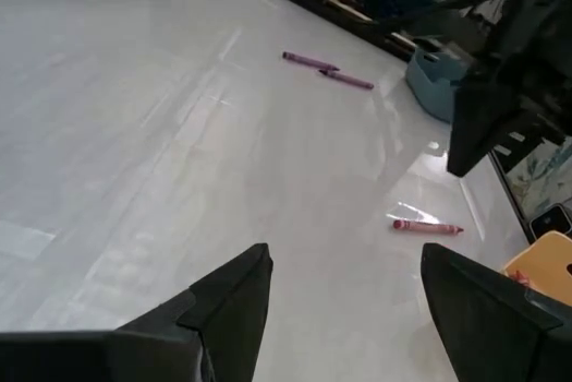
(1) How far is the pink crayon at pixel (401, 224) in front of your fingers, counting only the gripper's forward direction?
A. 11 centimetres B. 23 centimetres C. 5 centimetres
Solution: B
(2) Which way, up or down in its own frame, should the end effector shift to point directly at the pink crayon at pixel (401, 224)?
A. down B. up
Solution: A
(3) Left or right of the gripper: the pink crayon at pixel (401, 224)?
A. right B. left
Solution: A
